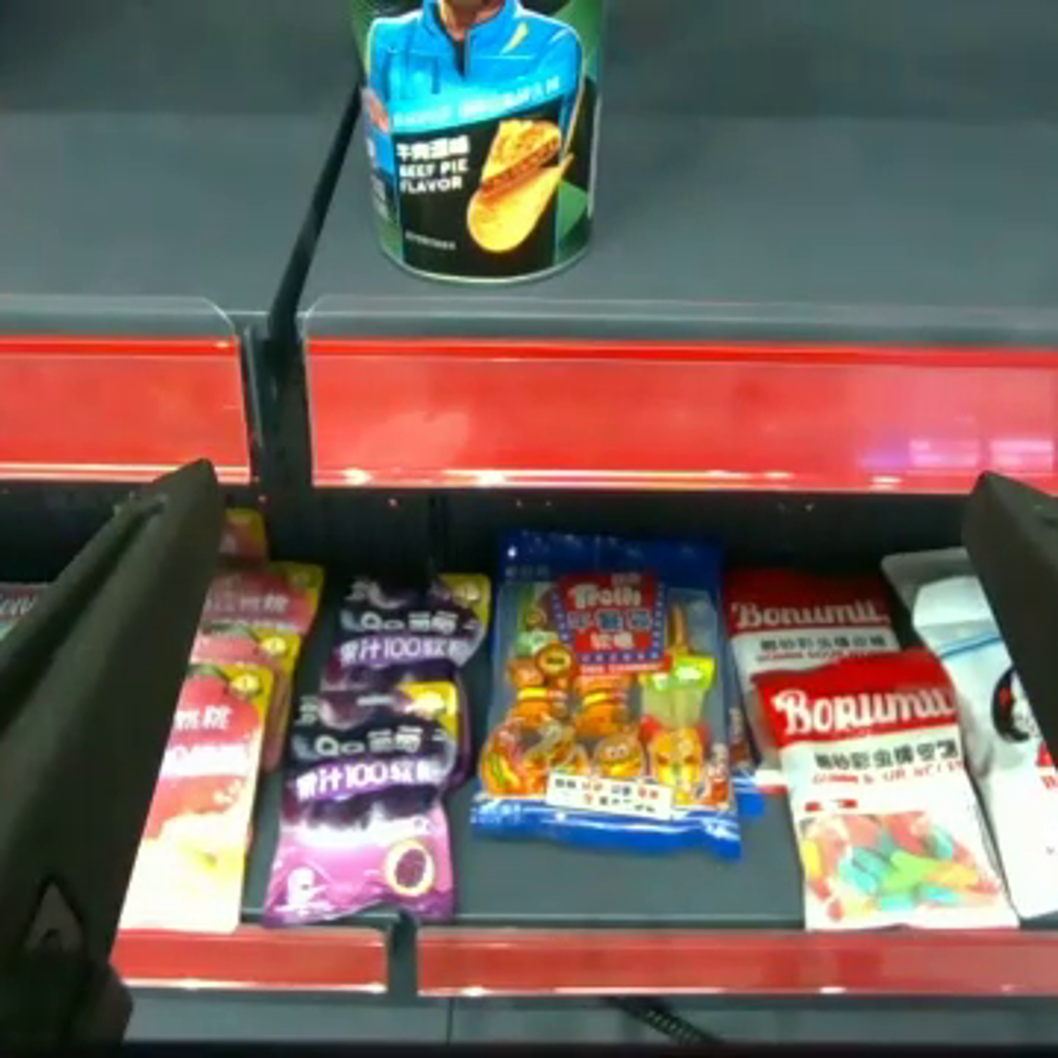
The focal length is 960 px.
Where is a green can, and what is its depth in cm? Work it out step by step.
Pixel: (480, 133)
Edge pixels: (368, 141), (595, 141)
Span in the image = 595 - 368 = 227 px
Real span ≈ 5.7 cm
Distance from the camera = focal length * real span / span in the image = 960 * 5.7 / 227 = 24.1 cm
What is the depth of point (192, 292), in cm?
25.0
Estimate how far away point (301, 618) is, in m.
0.655
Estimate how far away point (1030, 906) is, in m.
0.554
